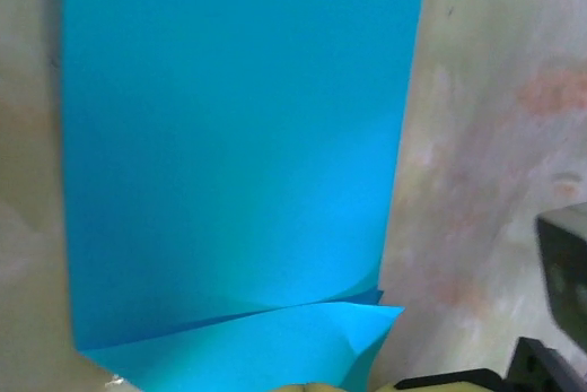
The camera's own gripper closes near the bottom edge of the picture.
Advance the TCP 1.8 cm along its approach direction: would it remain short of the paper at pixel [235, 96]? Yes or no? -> yes
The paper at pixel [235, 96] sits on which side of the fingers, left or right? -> left
